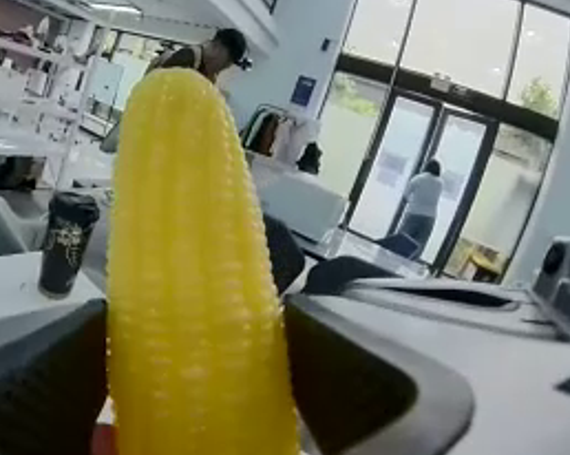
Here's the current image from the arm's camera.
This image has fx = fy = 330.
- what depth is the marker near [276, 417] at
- Not in frame.
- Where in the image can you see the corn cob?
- [186, 323]
